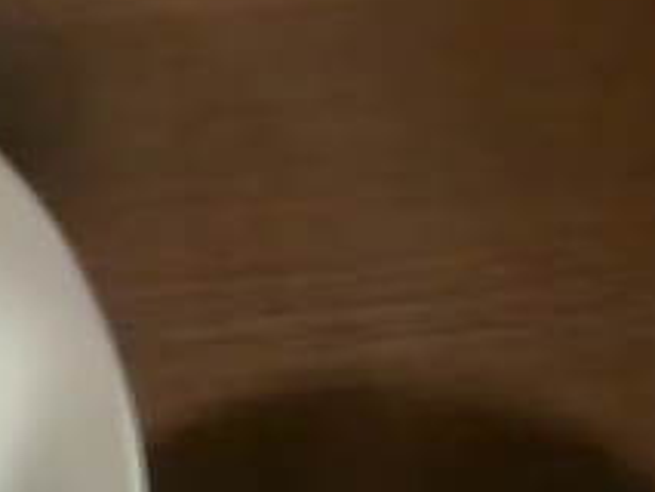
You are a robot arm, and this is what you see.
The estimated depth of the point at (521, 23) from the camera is 276 millimeters.
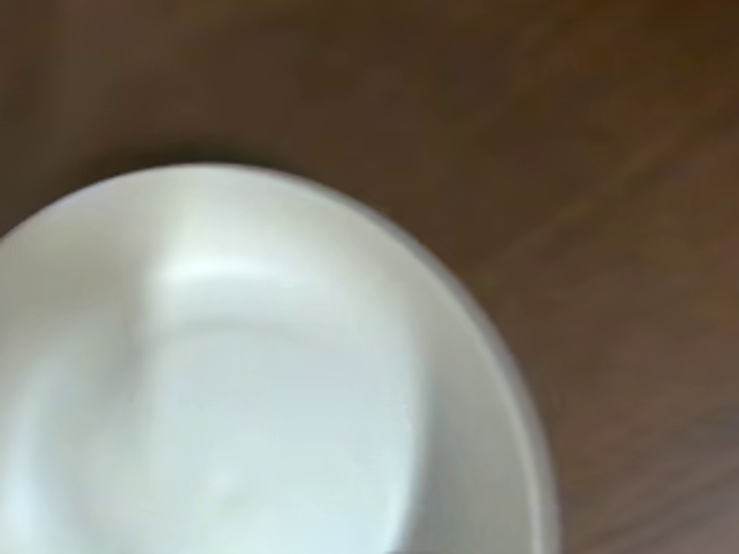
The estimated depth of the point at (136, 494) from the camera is 255 millimeters.
